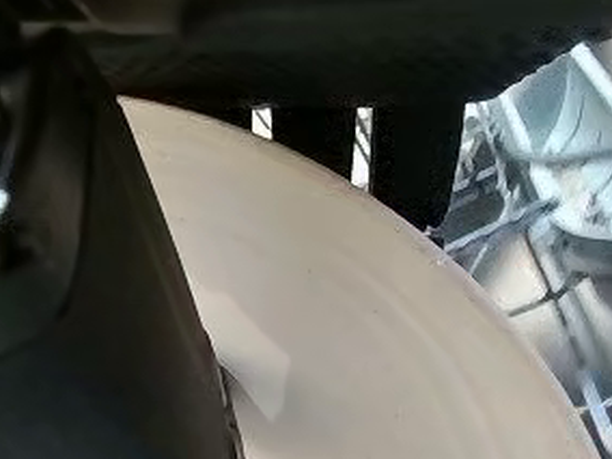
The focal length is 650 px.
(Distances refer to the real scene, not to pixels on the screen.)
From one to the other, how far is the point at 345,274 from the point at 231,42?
0.049m

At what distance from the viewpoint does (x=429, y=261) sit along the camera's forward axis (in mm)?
97

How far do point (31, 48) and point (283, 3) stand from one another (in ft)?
0.065

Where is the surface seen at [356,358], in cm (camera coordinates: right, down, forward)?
(0.9, 2.3, 11.4)

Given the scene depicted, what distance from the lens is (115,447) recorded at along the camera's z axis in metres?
0.056

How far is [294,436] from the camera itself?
0.426ft

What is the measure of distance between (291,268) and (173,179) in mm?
24

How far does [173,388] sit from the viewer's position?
6.1 cm

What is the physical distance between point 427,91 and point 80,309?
50 millimetres

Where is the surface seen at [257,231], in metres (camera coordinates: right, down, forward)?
(-0.008, 0.001, 0.108)

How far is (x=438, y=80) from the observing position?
0.078m

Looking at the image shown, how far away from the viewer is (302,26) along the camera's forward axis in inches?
2.38

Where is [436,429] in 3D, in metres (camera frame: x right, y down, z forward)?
(0.023, 0.035, 0.112)

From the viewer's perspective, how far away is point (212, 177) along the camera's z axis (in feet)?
0.344

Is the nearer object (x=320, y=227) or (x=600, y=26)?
(x=600, y=26)

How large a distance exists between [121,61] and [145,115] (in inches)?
0.93

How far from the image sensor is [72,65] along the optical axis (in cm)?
5.4

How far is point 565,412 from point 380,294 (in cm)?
3.3

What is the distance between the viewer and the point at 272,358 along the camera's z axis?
0.125m
